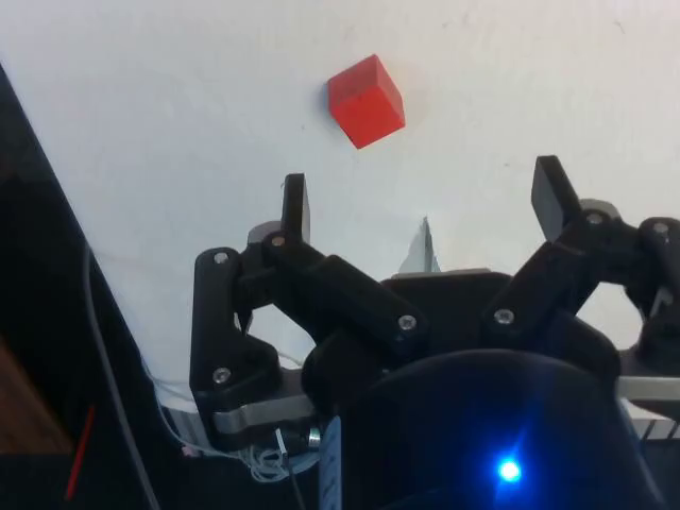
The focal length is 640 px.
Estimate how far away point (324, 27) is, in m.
0.546
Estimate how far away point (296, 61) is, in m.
0.568
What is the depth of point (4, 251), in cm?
135.3
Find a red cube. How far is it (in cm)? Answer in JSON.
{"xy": [364, 98], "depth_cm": 53.7}
